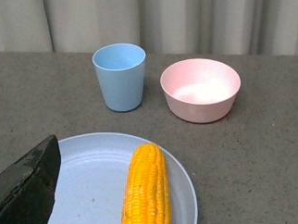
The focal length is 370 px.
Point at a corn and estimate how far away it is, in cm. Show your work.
Position in the image: (146, 210)
Edges: (122, 211), (170, 211)
Apparent span = 170 - 122 = 48 px
Physical span ≈ 4.6 cm
Depth = focal length × physical span / apparent span = 370 × 4.6 / 48 = 35.5 cm
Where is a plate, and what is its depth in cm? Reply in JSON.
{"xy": [85, 206], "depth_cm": 40.6}
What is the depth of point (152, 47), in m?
0.73
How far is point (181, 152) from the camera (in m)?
0.48
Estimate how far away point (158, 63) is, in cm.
67.8
